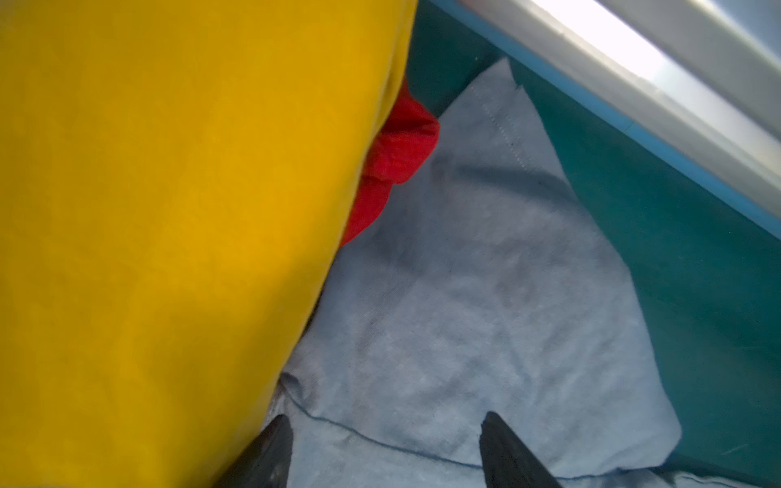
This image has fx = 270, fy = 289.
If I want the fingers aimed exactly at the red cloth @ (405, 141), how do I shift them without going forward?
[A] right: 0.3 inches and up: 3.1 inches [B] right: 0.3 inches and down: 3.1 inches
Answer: A
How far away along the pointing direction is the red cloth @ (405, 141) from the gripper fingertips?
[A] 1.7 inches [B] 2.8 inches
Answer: A
